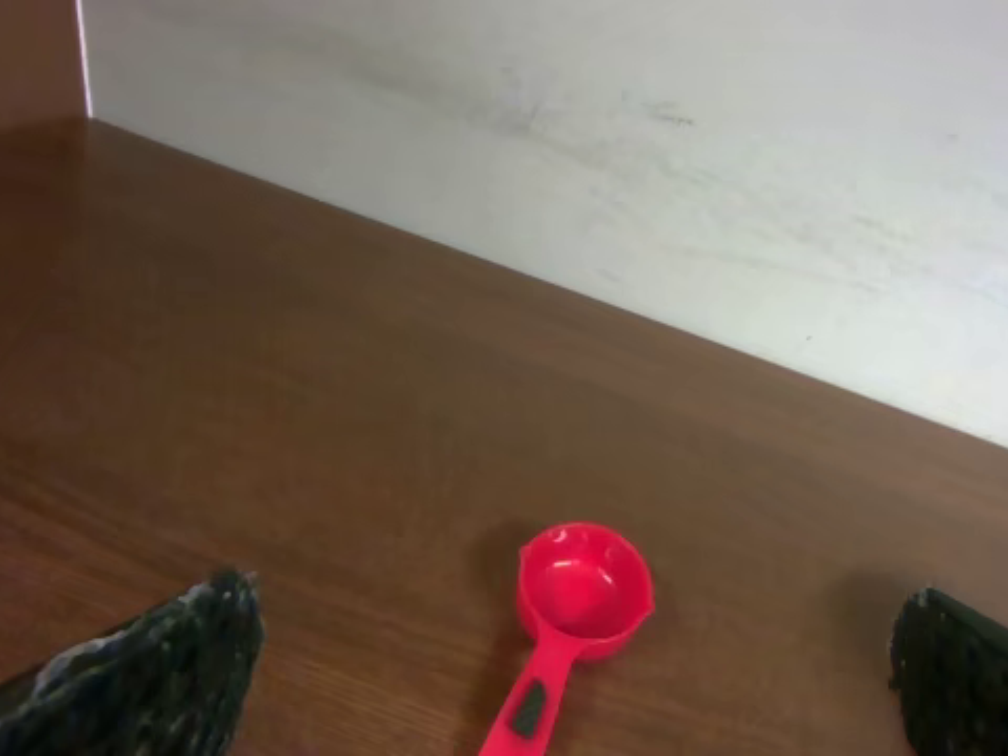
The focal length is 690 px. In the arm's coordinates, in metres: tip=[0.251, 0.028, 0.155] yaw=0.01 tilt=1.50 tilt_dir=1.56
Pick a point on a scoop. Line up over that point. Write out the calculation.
Scoop: pixel (584, 586)
Going straight down, the gripper lands: below the picture
Gap right in the picture ≈ 0.045 m
Gap up in the picture ≈ 0.157 m
Picture right, in the arm's axes = (cos(yaw), sin(yaw)) = (cos(0.01), sin(0.01)) = (1.000, 0.010)
Picture up, in the arm's axes = (-sin(yaw), cos(yaw)) = (-0.010, 1.000)
Move = gap right × picture right + gap up × picture up = 0.045 × (1.000, 0.010) + 0.157 × (-0.010, 1.000) = (0.043, 0.157) m
New position = tip + move = (0.251, 0.028) + (0.043, 0.157) = (0.294, 0.185) m
Length of the move = √(0.043² + 0.157²) = 0.163 m
Lined up before moving (within 0.02 m)? 0.163 ≥ 0.02, so no
